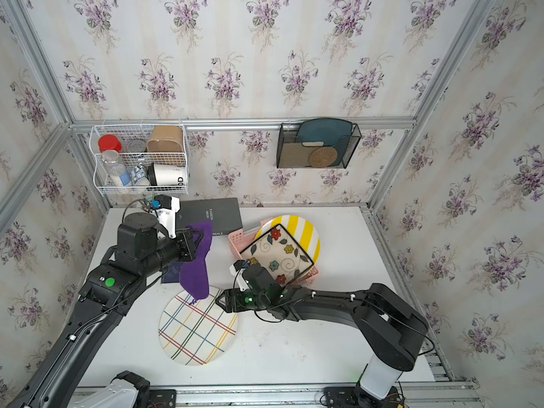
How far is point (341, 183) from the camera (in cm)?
119.6
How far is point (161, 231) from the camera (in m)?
0.50
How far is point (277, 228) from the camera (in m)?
1.03
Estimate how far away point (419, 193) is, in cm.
99.7
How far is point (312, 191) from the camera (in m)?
1.23
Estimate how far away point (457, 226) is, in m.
0.84
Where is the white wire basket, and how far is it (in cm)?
(129, 159), 95.4 cm
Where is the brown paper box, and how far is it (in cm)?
(165, 138), 89.0 cm
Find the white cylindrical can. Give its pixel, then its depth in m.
(159, 174), 0.950 m
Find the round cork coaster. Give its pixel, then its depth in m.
(321, 157), 0.992 m
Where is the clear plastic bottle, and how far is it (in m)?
(114, 168), 0.938 m
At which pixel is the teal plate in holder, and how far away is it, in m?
(335, 133), 0.961 m
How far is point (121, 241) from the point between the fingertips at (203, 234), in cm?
23.3
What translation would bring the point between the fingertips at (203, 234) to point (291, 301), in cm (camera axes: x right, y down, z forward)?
20.1, 15.1, -4.3
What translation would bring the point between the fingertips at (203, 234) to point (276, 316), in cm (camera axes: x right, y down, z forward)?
17.6, 20.2, 0.8
